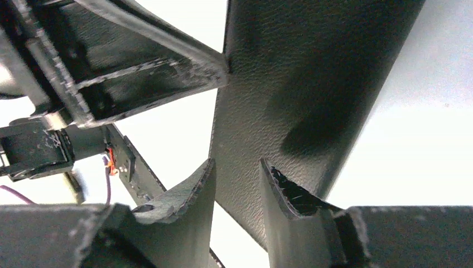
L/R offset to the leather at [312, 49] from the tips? That's 4.1 centimetres to the right.
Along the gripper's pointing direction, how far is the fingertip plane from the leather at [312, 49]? Roughly 3.6 centimetres ahead of the tips.
